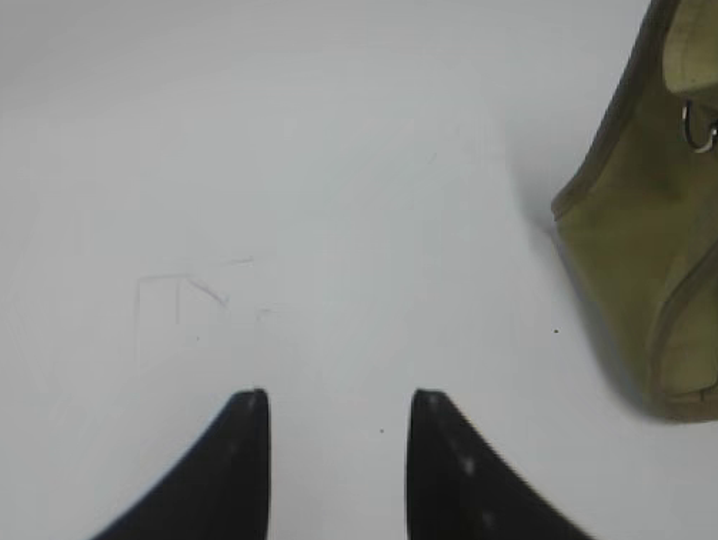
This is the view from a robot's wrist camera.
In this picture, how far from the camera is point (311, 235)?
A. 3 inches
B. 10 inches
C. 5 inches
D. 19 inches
D. 19 inches

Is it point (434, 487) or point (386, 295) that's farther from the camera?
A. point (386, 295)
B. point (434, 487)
A. point (386, 295)

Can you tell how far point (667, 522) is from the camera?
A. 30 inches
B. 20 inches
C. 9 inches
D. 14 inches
D. 14 inches

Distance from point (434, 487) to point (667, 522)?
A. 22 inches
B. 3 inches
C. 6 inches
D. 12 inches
D. 12 inches

